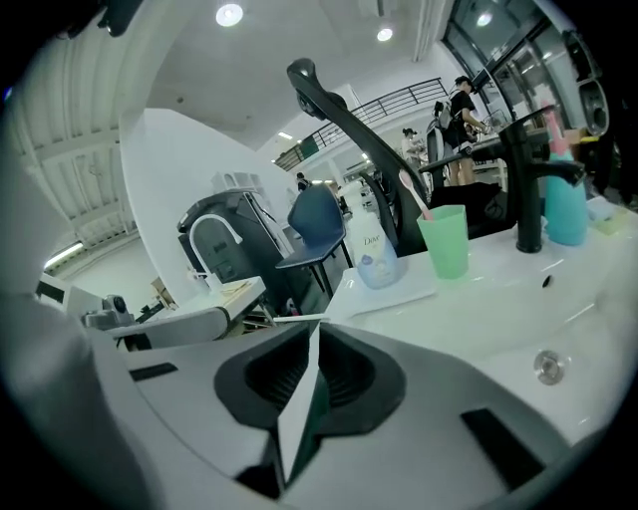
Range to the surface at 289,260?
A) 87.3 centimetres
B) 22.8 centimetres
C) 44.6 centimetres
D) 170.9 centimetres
A) 87.3 centimetres
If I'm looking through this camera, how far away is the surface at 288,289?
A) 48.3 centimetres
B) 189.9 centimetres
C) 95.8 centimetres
C) 95.8 centimetres
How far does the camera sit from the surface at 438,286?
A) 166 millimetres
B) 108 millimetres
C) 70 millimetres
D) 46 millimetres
A) 166 millimetres
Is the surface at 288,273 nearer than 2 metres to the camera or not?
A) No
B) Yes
B) Yes
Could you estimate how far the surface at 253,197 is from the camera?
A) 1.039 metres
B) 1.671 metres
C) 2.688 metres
A) 1.039 metres
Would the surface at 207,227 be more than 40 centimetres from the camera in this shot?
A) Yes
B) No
A) Yes
